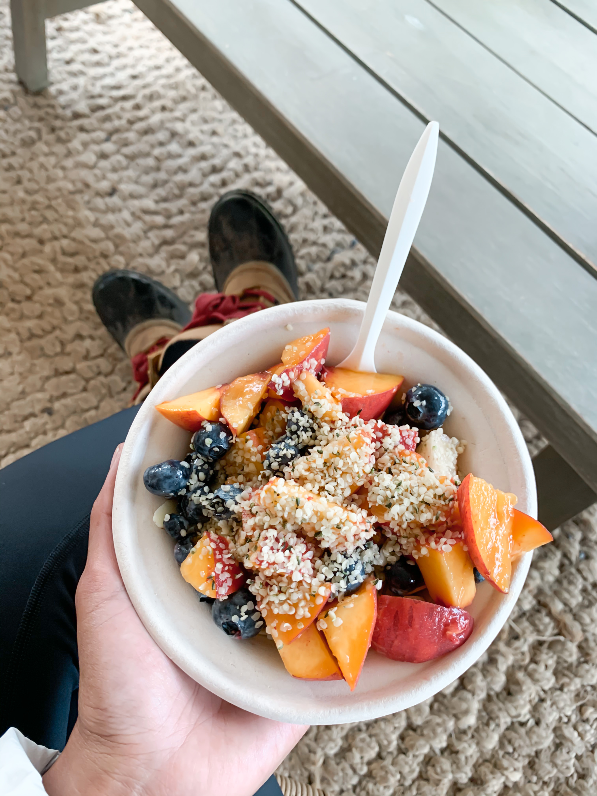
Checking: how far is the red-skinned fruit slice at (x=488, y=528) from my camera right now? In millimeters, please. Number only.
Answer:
330
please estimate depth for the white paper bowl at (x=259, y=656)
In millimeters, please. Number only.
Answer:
345
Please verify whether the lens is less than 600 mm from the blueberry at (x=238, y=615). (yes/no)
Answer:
Yes
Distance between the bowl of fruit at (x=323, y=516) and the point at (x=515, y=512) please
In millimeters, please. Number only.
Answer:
80
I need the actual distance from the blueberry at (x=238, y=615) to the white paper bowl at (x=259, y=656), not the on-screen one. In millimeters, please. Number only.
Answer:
23
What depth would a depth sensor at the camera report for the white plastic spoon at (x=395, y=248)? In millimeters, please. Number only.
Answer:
342
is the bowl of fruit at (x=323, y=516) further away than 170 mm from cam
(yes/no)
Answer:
Yes
